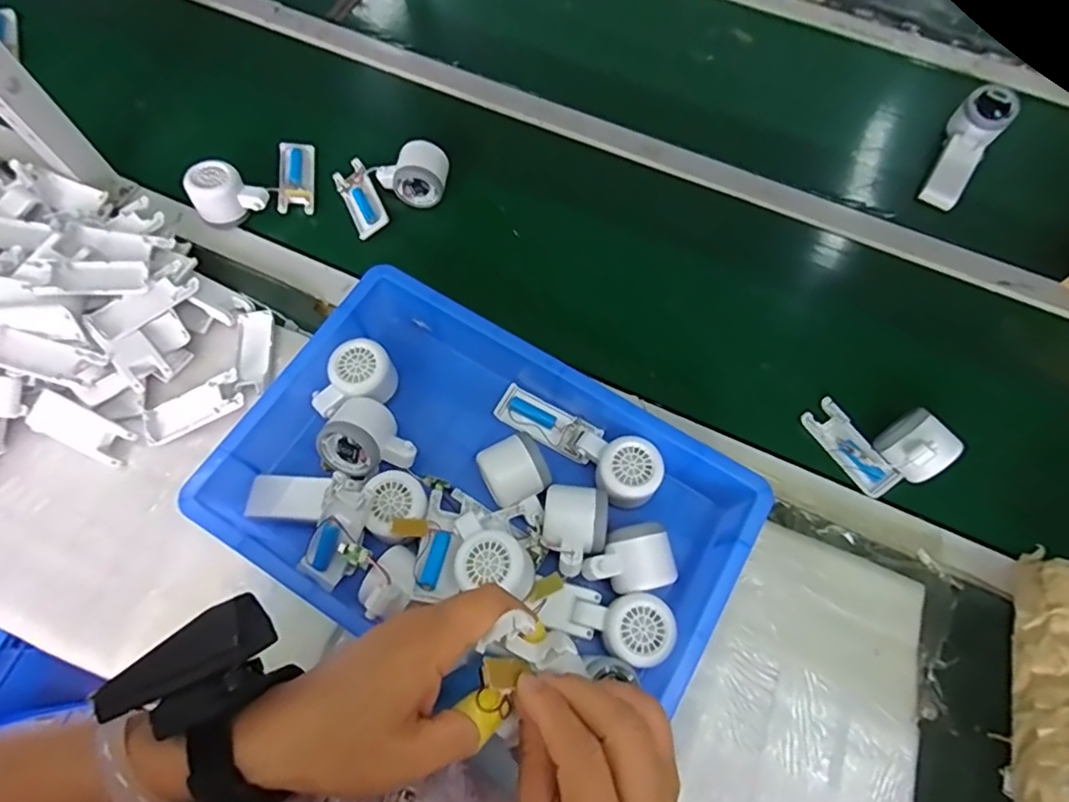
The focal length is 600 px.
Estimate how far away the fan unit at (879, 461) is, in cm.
58.1
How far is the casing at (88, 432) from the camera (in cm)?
58.7
